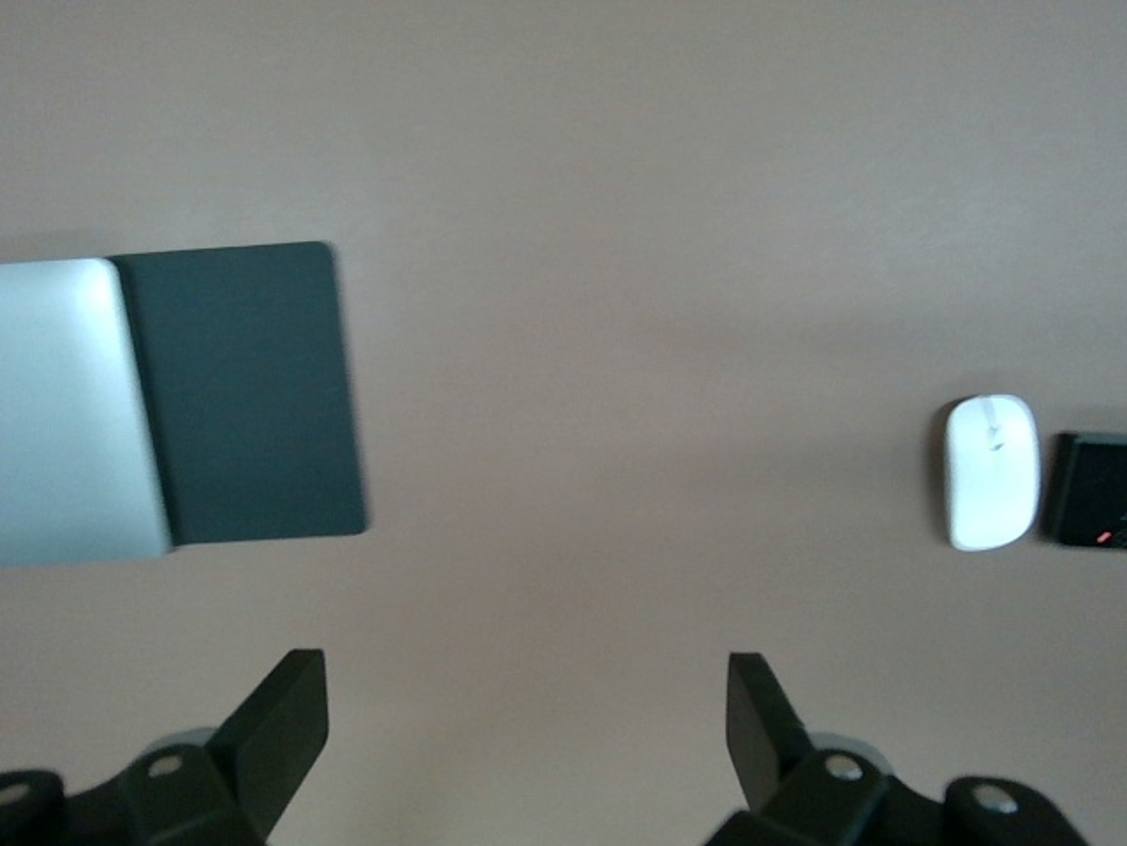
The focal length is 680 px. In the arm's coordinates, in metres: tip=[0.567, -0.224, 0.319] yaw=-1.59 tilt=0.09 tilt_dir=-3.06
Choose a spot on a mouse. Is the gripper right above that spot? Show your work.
Mouse: at (990, 469)
Going straight down, the gripper lands at: (550, 439)
Offset right in the picture ≈ 0.305 m
Offset up in the picture ≈ -0.025 m
Picture right, in the arm's axes = (cos(yaw), sin(yaw)) = (cos(-1.59), sin(-1.59)) = (-0.019, -1.000)
Picture up, in the arm's axes = (-sin(yaw), cos(yaw)) = (1.000, -0.019)
Move = offset right × picture right + offset up × picture up = 0.305 × (-0.019, -1.000) + (-0.025) × (1.000, -0.019) = (-0.031, -0.305) m
New position = tip + move = (0.567, -0.224) + (-0.031, -0.305) = (0.536, -0.529) m
Length of the move = √((-0.031)² + (-0.305)²) = 0.307 m
Lined up (within 0.02 m)? 0.307 ≥ 0.02, so no
